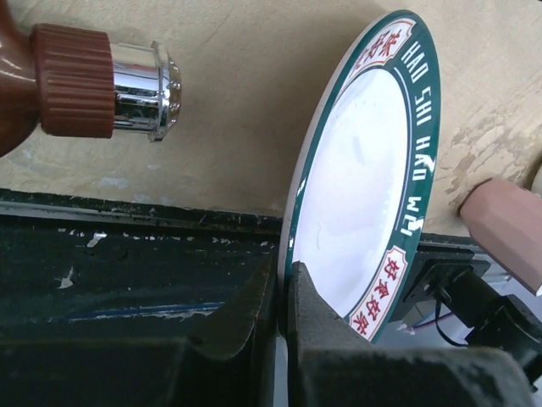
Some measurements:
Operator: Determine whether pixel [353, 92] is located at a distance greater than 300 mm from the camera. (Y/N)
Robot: N
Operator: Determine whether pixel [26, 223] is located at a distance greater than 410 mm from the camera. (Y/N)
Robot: N
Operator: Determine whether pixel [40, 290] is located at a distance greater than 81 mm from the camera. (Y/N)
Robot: Y
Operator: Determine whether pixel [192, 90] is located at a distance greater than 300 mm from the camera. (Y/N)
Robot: N
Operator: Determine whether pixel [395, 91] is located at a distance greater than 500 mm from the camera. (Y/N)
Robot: N
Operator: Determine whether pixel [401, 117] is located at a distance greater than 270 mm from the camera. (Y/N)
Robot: N
